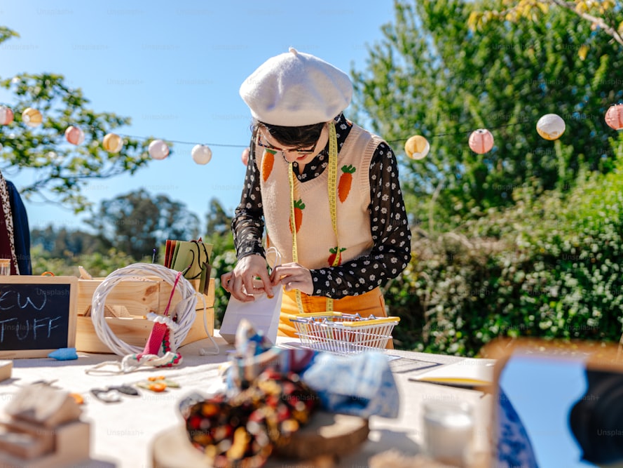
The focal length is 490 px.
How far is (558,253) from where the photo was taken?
5.24 meters

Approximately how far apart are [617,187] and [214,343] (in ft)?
16.5

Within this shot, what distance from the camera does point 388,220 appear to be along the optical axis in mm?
1881

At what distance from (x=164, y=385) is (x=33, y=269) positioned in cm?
940

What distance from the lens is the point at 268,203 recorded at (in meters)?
2.06

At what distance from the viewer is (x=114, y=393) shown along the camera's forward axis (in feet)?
3.39

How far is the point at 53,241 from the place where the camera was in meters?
16.6

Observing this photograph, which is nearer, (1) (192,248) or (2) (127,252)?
(1) (192,248)

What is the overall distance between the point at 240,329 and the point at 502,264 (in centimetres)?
523

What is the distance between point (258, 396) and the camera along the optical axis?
67 cm

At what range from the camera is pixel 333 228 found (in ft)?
6.41

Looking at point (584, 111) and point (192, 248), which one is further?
point (584, 111)

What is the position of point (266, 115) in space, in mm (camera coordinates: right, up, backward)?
(-147, 386, -1612)

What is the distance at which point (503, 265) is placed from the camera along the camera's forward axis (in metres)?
5.50

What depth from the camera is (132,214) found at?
52.5ft

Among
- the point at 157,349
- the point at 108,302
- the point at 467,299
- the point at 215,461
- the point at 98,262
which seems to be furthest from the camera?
the point at 98,262

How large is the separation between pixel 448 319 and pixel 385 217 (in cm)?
399

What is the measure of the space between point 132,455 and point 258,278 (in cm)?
99

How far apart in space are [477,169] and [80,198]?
9.95 meters

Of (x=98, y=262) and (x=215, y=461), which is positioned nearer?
(x=215, y=461)

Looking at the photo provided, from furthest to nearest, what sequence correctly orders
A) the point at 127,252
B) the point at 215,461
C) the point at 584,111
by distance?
the point at 127,252
the point at 584,111
the point at 215,461

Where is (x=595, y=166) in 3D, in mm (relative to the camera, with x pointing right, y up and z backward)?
(7119, 1688, -12583)

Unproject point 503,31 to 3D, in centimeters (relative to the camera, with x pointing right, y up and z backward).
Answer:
(545, 575, -1417)
